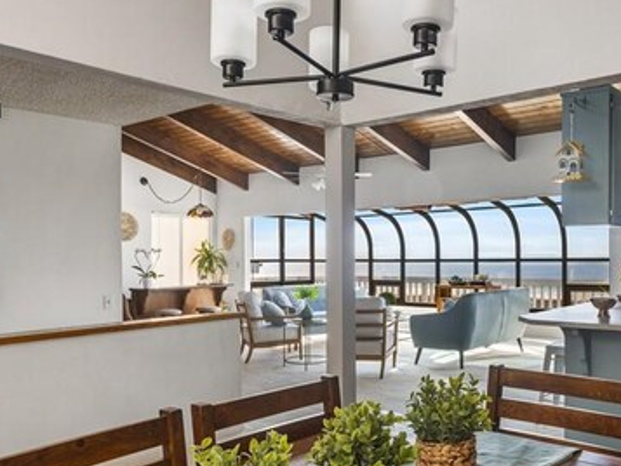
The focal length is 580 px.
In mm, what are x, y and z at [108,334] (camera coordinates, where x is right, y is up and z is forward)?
(-1192, -617, 3596)

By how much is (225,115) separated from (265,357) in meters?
3.55

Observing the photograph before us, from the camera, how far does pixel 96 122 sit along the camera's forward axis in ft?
17.6

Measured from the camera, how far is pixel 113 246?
544cm

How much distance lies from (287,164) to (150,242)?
107 inches

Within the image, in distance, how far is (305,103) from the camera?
3.74 meters

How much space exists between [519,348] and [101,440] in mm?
7371

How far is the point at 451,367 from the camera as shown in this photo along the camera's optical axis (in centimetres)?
678

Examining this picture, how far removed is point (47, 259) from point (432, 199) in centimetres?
551

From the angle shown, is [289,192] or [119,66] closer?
[119,66]

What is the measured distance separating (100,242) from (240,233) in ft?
20.0

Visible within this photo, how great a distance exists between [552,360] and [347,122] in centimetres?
254

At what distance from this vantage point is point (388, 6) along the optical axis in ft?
12.1

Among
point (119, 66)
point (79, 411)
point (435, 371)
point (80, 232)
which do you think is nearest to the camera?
point (119, 66)

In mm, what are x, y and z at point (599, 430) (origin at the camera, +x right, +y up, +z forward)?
(864, -590, 1620)

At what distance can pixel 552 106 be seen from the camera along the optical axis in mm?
6705

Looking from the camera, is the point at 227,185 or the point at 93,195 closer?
the point at 93,195

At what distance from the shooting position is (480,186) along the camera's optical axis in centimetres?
818

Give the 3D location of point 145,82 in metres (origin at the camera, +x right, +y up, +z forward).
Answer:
(-0.79, 0.73, 3.01)

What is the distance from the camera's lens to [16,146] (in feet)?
16.2

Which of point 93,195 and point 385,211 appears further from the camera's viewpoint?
point 385,211

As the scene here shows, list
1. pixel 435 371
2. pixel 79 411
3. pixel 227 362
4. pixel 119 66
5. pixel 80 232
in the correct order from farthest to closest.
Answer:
pixel 435 371 → pixel 80 232 → pixel 227 362 → pixel 79 411 → pixel 119 66

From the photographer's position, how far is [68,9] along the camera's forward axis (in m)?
2.73
